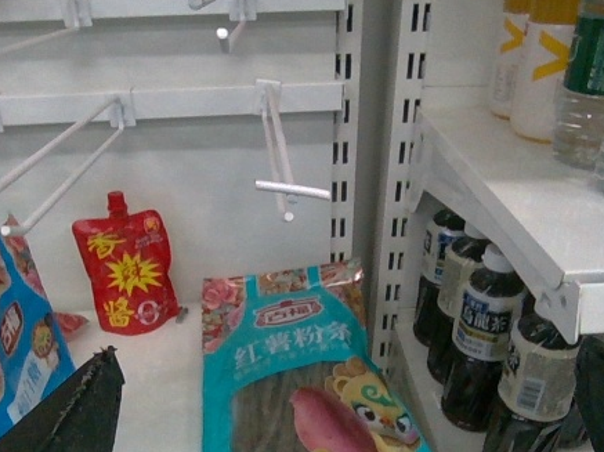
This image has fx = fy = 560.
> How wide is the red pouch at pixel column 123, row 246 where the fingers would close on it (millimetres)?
94 millimetres
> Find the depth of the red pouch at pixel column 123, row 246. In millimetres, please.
618 millimetres
